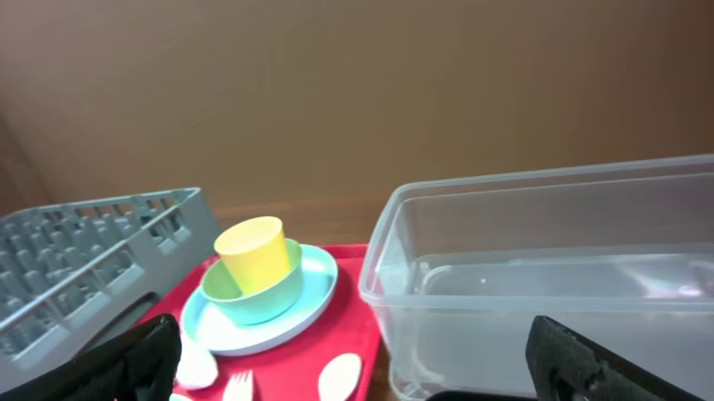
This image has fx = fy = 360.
**Question:** Which way to the cup near <249, 245> from the tool tip, left or right?
**Answer:** left

**Question:** Quick one: lateral offset from the jaws to the red tray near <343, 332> (meters)? Positive means right.
**Answer:** -0.012

**Question:** To get the tool pointing straight at the light blue plate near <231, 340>, which way do I go and by how much (meters)? Count right and down as positive.
**Answer:** [-0.129, 0.219]

**Question:** Ignoring left-right and up-down, how far ahead of the fingers along the tool axis is the cup near <249, 245> (meters)?
**Answer:** 0.252

**Question:** How much further along its pointing direction must the tool tip go to reach the level of the light blue plate (meters)?
**Answer:** 0.208

